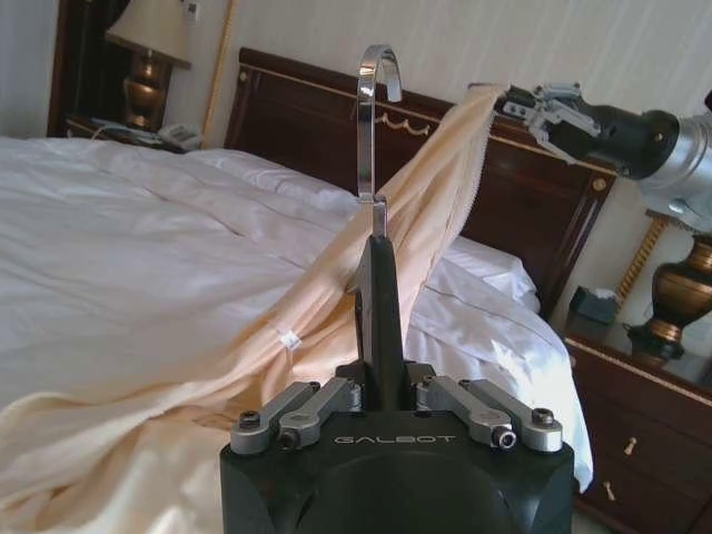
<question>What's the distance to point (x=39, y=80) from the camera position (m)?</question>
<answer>Maybe 3.13m.</answer>
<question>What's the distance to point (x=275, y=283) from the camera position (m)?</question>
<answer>Maybe 0.92m.</answer>
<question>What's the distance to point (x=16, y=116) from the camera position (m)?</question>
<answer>Maybe 3.10m.</answer>
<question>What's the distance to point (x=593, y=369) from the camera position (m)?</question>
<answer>Maybe 1.34m.</answer>
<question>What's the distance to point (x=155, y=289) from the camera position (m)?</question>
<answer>Maybe 0.75m.</answer>
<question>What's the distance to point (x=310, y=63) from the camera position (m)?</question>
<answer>Maybe 2.24m.</answer>
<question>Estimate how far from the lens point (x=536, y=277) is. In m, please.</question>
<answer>Somewhere near 1.86m.</answer>
